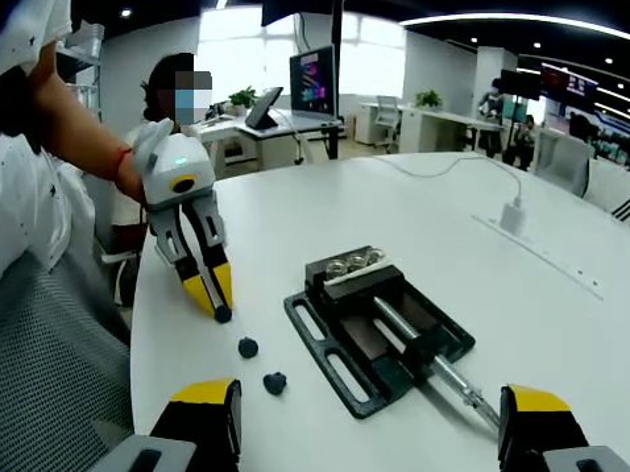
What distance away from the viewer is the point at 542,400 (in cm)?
8.8

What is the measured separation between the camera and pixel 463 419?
159 mm

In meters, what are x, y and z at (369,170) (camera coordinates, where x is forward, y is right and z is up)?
(0.709, 0.139, 0.172)

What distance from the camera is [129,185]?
0.266 metres

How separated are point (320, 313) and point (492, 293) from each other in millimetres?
208

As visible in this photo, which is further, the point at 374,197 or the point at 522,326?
the point at 374,197

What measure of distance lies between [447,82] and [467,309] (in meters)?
5.916

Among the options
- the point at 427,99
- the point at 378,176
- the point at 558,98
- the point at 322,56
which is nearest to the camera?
the point at 378,176

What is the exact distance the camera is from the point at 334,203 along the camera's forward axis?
523 mm

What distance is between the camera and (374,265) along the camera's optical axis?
26.6 cm

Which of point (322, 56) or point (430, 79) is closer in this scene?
point (322, 56)

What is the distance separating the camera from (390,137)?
3.860m

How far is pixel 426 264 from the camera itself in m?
0.346

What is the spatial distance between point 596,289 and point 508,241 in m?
0.181

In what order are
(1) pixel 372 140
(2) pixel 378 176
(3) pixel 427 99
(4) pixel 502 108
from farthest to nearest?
(1) pixel 372 140, (3) pixel 427 99, (4) pixel 502 108, (2) pixel 378 176

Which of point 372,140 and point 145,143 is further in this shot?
point 372,140

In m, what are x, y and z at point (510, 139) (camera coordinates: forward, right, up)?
(2.646, 2.311, 1.243)

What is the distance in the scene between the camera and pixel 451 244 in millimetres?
386

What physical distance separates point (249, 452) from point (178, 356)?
0.121 metres

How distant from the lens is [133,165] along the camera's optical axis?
0.726 feet

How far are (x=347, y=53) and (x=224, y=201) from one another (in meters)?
4.536

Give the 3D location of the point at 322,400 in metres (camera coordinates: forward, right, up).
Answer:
(0.193, 0.002, -0.128)

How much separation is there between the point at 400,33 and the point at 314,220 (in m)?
5.258
